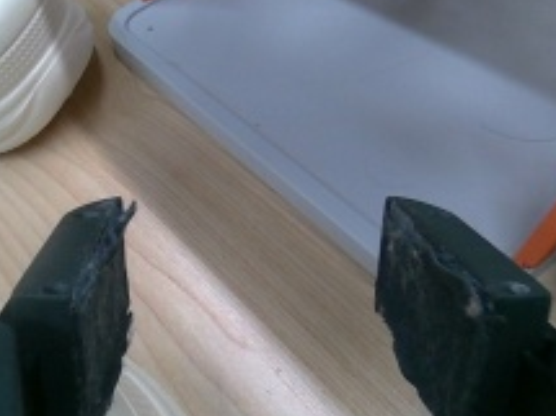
How much farther pixel (544, 174) is than pixel (528, 324) from the camera: 14 centimeters.
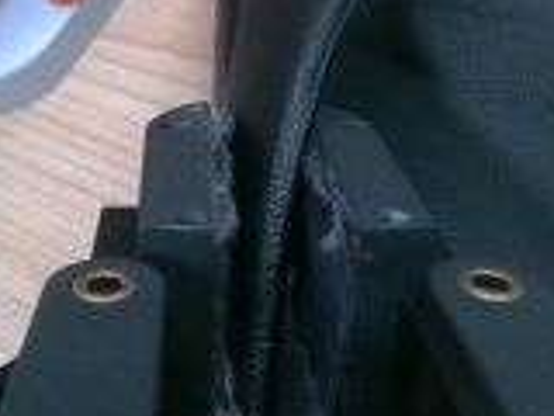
How much farther pixel (524, 237) is than pixel (157, 331) from the camera: 7 centimeters.
